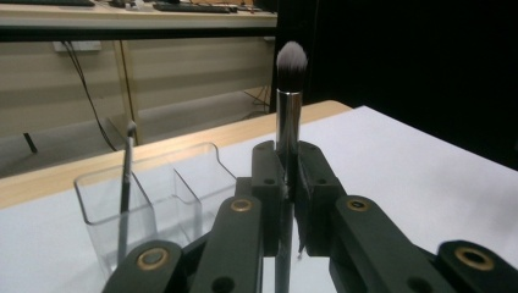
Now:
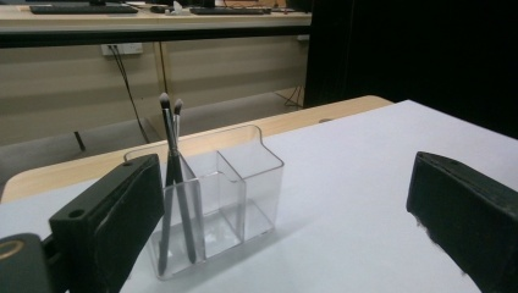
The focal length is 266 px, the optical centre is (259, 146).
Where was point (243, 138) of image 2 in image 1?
[200, 156]
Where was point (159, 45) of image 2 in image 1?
[119, 42]
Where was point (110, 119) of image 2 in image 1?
[66, 119]
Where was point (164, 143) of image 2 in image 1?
[122, 153]
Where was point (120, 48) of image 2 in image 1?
[75, 44]
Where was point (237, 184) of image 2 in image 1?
[192, 205]
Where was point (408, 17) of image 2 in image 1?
[367, 24]
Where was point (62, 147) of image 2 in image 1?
[10, 149]
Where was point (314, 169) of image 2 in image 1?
hidden
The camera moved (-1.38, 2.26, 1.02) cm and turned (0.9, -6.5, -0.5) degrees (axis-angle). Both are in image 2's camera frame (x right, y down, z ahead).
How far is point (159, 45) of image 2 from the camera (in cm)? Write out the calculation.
In image 1: (119, 42)
Lens distortion: small
With the camera's turn undone = (119, 42) rotated by (-0.9, 6.5, 0.5) degrees = (157, 51)
Shift in y = 51 - 45 = 6 px, too small to triangulate
Estimated depth ~ 133.3 cm
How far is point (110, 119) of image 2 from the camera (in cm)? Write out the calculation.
In image 1: (66, 119)
Lens distortion: small
With the camera's turn undone = (66, 119) rotated by (-0.9, 6.5, 0.5) degrees = (109, 124)
Shift in y = 124 - 119 = 5 px, too small to triangulate
Estimated depth ~ 135.3 cm
